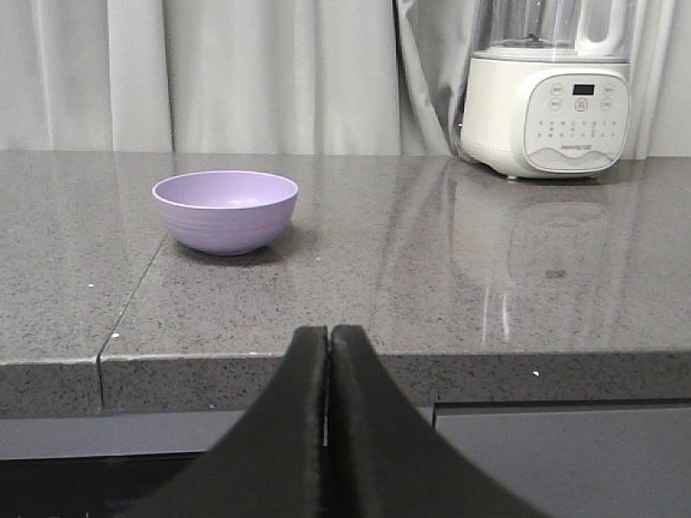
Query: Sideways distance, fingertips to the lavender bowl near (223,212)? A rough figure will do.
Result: Left 9 centimetres.
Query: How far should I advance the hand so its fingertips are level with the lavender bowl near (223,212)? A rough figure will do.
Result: 37 centimetres.
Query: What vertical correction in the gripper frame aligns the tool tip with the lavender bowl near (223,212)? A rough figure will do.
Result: Down 10 centimetres.
